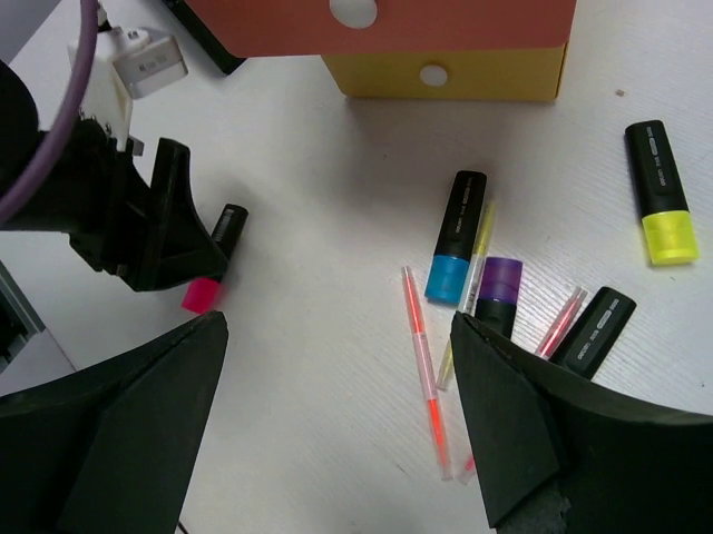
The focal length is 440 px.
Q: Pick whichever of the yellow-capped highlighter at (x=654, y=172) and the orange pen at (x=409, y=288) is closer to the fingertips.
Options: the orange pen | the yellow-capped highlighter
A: the orange pen
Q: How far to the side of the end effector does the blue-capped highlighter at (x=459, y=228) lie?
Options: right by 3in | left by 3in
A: right by 3in
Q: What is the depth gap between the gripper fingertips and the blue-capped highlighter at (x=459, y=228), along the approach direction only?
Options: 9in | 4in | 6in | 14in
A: 6in
